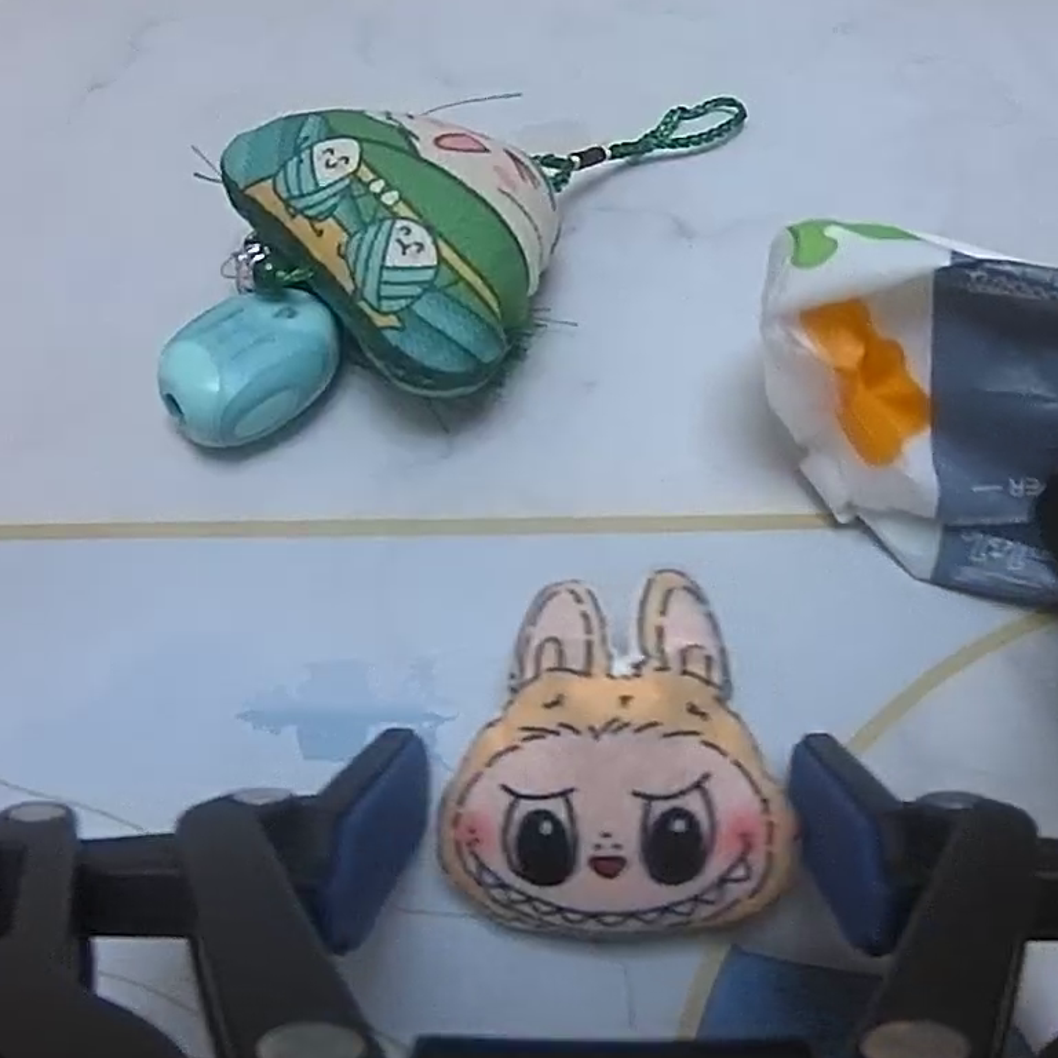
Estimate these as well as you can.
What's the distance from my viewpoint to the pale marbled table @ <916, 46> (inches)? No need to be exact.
13 in.
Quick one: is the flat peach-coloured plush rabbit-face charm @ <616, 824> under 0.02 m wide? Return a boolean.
False
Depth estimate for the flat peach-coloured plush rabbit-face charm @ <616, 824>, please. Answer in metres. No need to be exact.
0.13 m.
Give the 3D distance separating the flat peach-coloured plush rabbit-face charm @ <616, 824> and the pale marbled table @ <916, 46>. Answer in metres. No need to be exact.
0.30 m.
